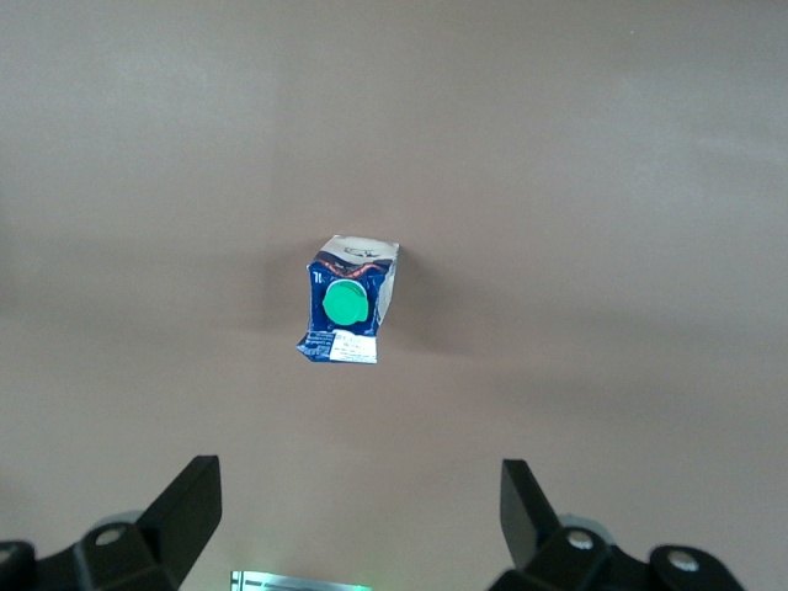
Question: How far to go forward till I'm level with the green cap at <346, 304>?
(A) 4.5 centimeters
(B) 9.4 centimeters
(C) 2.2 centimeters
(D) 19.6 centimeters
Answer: D

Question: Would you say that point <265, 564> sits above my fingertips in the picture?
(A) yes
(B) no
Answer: B

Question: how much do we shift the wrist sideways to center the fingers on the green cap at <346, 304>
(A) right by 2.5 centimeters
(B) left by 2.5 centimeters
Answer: B

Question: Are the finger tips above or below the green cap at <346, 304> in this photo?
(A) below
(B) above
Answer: A

